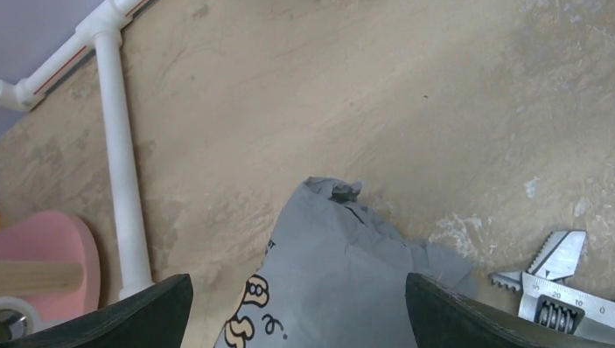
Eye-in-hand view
Q1. the depth at the surface at (294, 183)? Round it.
A1. 0.31 metres.

Q2. Depth comparison between the surface at (71, 66) and the surface at (201, 263): which is farther?
A2. The surface at (71, 66).

Q3. Which one is closer to the lens, the surface at (387, 276) or the surface at (476, 156), in this image?
A3. The surface at (387, 276).

Q4. distance from the surface at (336, 205) to the surface at (71, 66)? Round it.
A4. 0.47 metres.

Q5. Estimate the distance between the camera and the surface at (336, 205). Round it.
A5. 0.19 metres.

